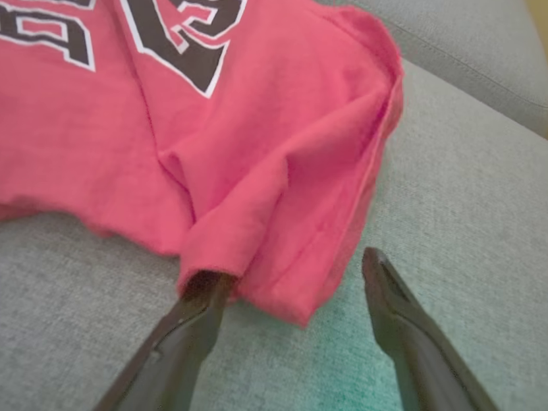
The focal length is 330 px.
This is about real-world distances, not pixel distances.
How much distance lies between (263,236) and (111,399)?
2.26 inches

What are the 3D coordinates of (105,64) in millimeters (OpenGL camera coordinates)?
(-68, 57, -138)

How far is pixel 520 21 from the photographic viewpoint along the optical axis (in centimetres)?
50.3

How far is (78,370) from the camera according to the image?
3.47 inches

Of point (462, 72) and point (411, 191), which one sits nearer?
point (411, 191)

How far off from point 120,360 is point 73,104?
0.09 metres

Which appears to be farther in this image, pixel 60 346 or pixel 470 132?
pixel 470 132

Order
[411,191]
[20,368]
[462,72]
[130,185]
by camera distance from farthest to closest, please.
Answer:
[462,72] → [411,191] → [130,185] → [20,368]

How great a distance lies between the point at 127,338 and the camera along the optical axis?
0.313 feet

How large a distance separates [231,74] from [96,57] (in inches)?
2.16

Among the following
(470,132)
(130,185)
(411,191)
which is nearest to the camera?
(130,185)

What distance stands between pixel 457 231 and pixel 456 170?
4.7 cm

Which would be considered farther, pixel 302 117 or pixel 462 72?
pixel 462 72

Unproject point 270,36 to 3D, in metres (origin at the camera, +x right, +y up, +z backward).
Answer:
(-0.001, 0.077, -0.155)

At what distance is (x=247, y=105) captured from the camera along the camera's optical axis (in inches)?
5.07

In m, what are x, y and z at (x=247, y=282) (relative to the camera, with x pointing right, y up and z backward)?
(-0.009, -0.025, -0.103)

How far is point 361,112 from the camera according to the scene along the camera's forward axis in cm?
13.5

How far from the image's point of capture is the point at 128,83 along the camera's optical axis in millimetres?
136

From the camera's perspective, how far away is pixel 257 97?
0.433 feet

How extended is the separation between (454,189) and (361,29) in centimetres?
10.2

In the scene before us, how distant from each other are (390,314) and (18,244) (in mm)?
112

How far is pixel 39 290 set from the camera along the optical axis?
0.316 ft

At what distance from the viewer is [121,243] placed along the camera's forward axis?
10.9 centimetres
